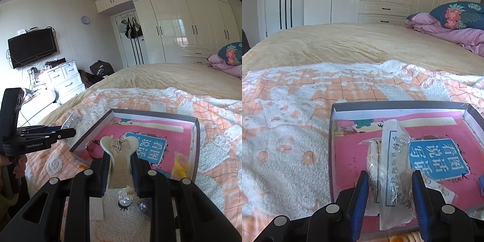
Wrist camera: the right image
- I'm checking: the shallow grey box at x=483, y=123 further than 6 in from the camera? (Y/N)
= Y
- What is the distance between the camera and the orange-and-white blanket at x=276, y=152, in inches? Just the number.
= 10.7
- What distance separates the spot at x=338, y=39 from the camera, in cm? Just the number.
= 88.3
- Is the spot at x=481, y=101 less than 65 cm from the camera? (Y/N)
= Y
